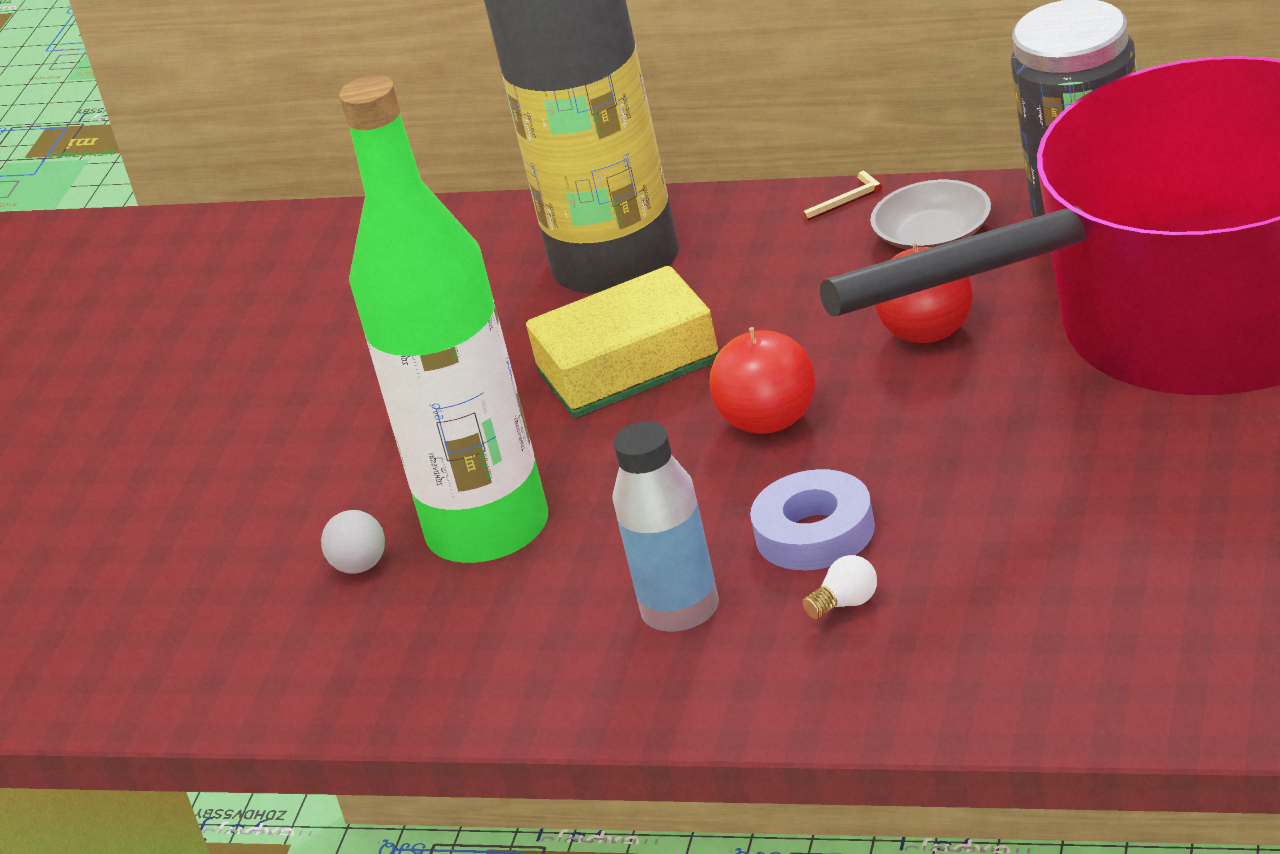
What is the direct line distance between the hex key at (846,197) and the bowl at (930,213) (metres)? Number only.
0.06
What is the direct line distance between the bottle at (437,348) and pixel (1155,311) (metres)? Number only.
0.42
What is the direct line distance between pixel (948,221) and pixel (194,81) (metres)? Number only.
0.78
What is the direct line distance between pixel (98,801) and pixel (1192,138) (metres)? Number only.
1.08
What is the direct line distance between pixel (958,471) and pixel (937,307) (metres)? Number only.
0.13
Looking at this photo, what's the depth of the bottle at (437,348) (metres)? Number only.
1.69
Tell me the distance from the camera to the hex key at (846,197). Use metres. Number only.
2.01
